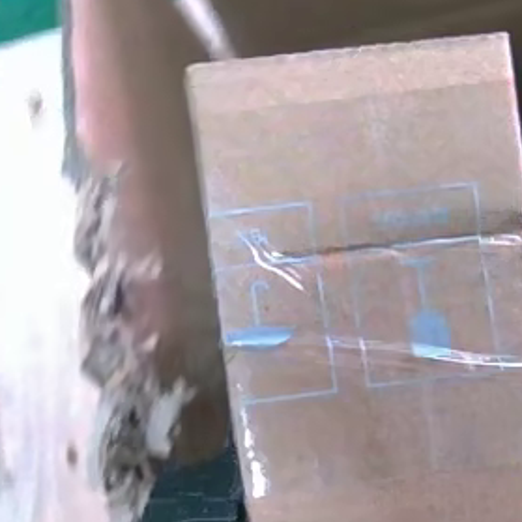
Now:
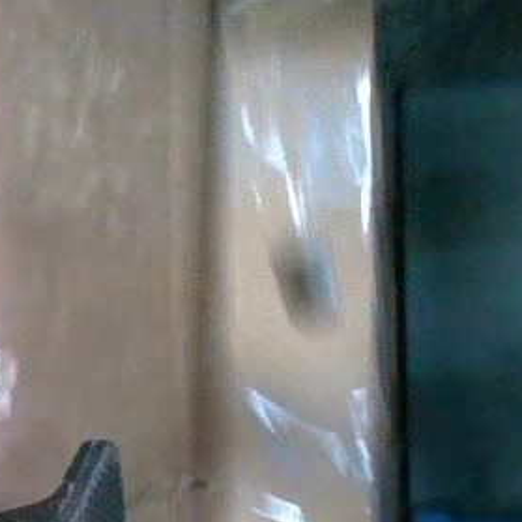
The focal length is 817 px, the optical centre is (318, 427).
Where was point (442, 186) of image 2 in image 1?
hidden
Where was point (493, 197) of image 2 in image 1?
hidden
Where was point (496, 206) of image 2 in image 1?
hidden
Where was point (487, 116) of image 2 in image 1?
hidden
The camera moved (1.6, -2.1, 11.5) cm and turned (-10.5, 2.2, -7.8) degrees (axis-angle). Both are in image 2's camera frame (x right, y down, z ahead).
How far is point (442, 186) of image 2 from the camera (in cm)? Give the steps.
In image 1: hidden, so can't triangulate
Depth by eye: about 32.3 cm
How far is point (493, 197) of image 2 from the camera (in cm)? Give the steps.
In image 1: hidden, so can't triangulate
Depth by eye: about 32.0 cm
